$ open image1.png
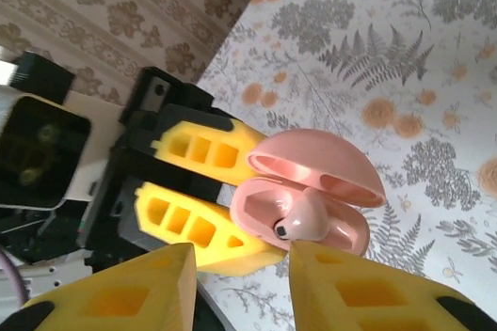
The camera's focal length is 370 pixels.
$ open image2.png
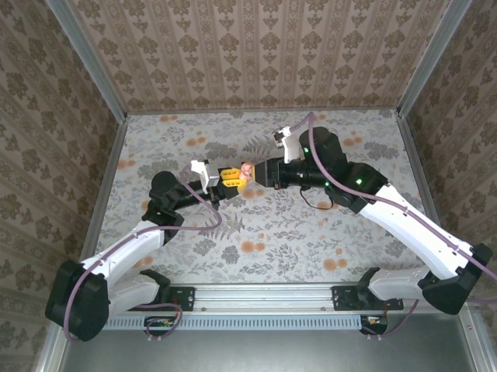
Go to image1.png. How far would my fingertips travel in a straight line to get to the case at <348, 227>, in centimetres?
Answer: 4.7 centimeters
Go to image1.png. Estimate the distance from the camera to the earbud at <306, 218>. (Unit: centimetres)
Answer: 11.8 centimeters
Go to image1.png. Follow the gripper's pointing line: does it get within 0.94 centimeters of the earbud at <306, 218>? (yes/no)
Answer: no
